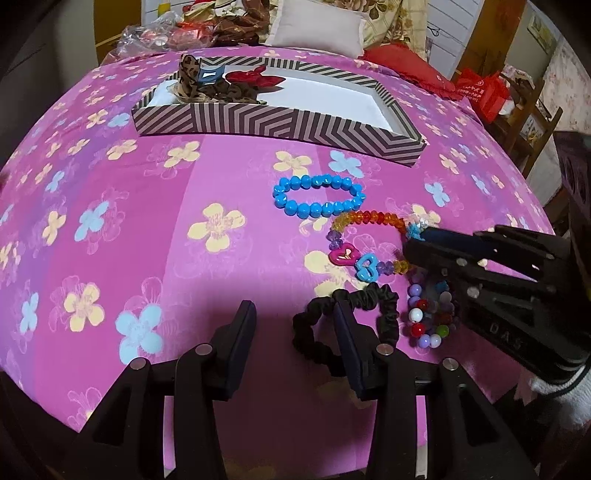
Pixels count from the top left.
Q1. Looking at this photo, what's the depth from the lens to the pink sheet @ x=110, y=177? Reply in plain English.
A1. The range from the camera to the pink sheet @ x=110, y=177 is 15.8 centimetres.

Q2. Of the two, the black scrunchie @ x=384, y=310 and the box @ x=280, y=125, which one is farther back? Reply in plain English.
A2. Seen from the camera, of the black scrunchie @ x=384, y=310 and the box @ x=280, y=125 the further one is the box.

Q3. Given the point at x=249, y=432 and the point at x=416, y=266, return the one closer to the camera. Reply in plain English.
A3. Out of the point at x=249, y=432 and the point at x=416, y=266, closest to the camera is the point at x=249, y=432.

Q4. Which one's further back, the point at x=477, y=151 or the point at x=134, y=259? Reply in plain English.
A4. Of the point at x=477, y=151 and the point at x=134, y=259, the camera is farther from the point at x=477, y=151.

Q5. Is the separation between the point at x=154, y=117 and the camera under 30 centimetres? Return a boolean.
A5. True

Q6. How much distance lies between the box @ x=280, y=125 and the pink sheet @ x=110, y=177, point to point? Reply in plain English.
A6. The straight-line distance between the box @ x=280, y=125 and the pink sheet @ x=110, y=177 is 17.7 centimetres.

